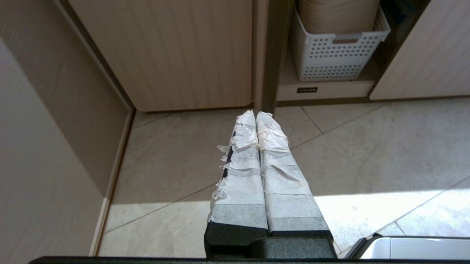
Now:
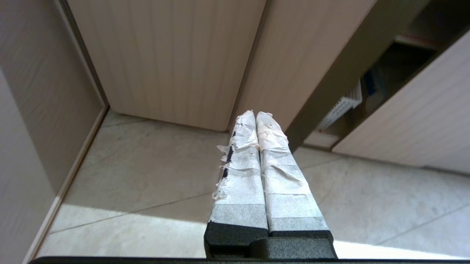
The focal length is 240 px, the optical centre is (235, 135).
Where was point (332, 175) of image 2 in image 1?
[377, 124]
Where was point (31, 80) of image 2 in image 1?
[53, 84]
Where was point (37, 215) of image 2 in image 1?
[90, 215]
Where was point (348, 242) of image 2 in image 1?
[414, 191]
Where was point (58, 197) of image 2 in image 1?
[106, 198]
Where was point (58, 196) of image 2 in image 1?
[105, 198]
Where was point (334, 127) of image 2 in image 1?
[367, 69]
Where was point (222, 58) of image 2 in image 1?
[225, 17]
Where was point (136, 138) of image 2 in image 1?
[165, 132]
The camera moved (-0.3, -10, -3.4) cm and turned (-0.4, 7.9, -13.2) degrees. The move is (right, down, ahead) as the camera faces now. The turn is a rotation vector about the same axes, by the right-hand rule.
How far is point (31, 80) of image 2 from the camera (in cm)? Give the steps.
Match in image 1: (53, 84)
Lens distortion: small
Without the rotation = (53, 84) rotated by (0.4, -7.9, 13.2) degrees = (14, 26)
Shift in y = 26 - 80 = -54 px
Pixels from centre = 26 - 135 = -109 px
Depth = (focal length · move down - pixels from centre · move ahead) / shift = (240 · (-10) - (-109) · (-3.4)) / (-54) = (-2400 - 370.6) / (-54) = -2770.6 / (-54) = 51.3 cm
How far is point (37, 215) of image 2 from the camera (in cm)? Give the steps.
Match in image 1: (90, 215)
Lens distortion: small
Without the rotation = (90, 215) rotated by (0.4, -7.9, 13.2) degrees = (24, 179)
Shift in y = 179 - 215 = -36 px
Pixels from centre = 179 - 135 = 44 px
Depth = (focal length · move down - pixels from centre · move ahead) / shift = (240 · (-10) - 44 · (-3.4)) / (-36) = (-2400 - (-149.6)) / (-36) = -2250.4 / (-36) = 62.5 cm
